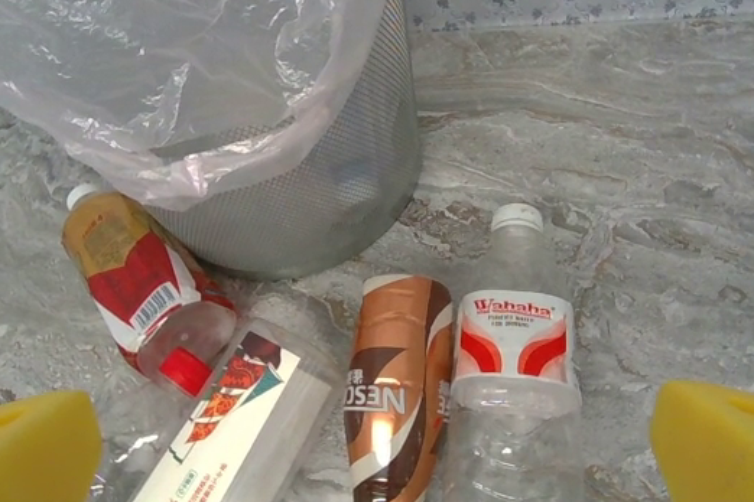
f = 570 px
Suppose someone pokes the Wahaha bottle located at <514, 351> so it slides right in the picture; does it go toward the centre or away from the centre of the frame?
Away from the centre
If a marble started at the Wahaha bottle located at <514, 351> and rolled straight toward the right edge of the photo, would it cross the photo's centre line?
No
